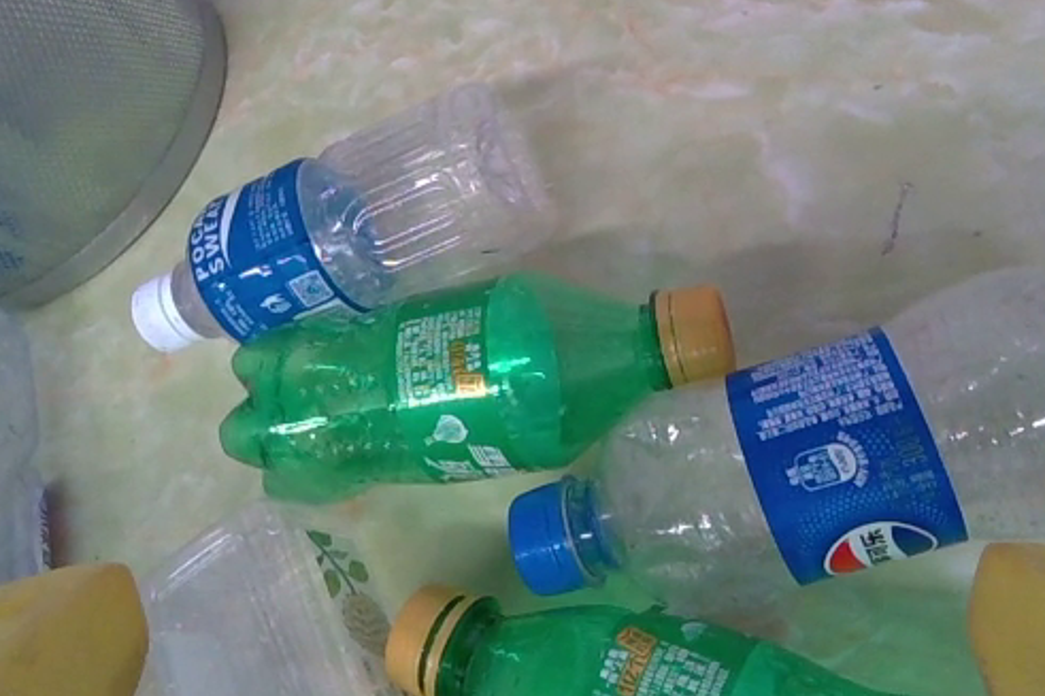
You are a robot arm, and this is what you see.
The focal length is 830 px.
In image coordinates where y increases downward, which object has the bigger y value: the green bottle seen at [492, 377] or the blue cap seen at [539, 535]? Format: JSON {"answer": "the blue cap"}
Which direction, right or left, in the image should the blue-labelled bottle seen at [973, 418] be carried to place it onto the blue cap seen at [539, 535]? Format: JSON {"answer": "left"}
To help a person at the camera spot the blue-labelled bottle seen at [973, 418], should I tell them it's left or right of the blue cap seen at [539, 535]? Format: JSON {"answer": "right"}
